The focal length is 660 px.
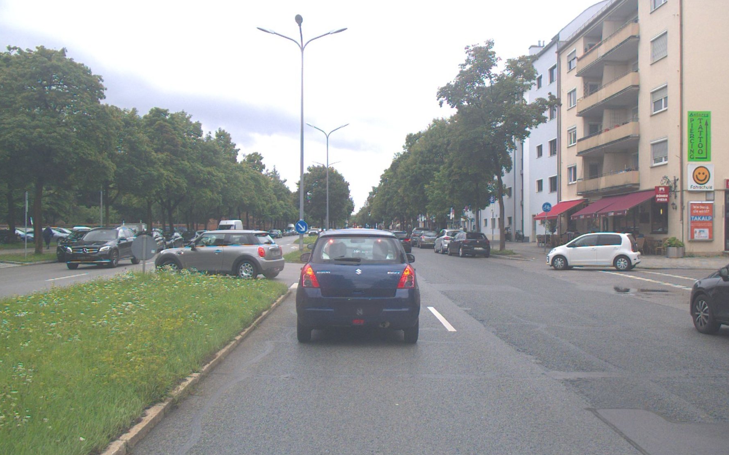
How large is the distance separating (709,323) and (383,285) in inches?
219

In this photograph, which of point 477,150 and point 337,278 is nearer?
point 337,278

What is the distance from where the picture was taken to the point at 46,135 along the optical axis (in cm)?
3418

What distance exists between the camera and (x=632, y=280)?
67.9 ft

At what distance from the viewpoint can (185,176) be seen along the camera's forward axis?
5667 centimetres

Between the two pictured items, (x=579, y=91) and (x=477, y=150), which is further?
(x=579, y=91)

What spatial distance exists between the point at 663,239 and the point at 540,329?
27.1 metres

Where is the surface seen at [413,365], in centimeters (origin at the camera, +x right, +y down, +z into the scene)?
(57, 150, 756)

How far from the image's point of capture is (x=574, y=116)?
49.1 metres

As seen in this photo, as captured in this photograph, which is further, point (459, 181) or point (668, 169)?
point (459, 181)

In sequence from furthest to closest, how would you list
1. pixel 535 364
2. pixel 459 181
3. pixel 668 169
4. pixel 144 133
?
pixel 144 133 > pixel 459 181 > pixel 668 169 > pixel 535 364

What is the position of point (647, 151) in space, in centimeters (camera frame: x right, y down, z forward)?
(1608, -412, 3721)

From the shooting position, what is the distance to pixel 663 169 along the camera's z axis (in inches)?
1390

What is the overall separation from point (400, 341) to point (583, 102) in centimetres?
4109

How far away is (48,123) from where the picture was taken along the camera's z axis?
3460 cm

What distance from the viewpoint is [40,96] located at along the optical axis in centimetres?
3575

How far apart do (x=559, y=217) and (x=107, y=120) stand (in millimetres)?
33908

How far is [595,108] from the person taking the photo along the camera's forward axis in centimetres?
4401

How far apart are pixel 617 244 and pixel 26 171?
96.8 feet

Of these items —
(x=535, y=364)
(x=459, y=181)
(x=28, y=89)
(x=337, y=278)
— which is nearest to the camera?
(x=535, y=364)

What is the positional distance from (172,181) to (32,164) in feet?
59.6

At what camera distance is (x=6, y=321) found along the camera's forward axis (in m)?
8.13

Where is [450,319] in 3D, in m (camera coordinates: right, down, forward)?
(1.47, 1.52, 11.35)
